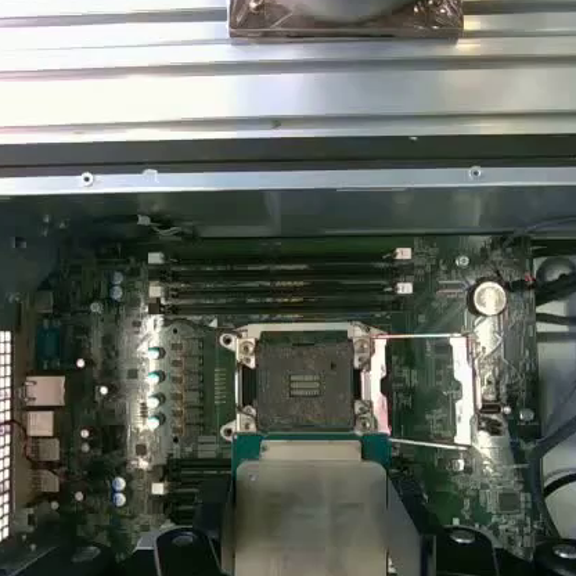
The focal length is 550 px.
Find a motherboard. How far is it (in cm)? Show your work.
Pixel: (137, 319)
Opposite edges: (28, 395), (535, 393)
Apparent span = sqrt((535 - 28)^2 + (395 - 393)^2) = 507 px
Real span: about 29.8 cm
Distance = focal length * real span / apparent span = 550 * 29.8 / 507 = 32.3 cm
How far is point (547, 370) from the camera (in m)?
0.347
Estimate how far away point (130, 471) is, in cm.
33.3
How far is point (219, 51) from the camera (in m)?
0.379
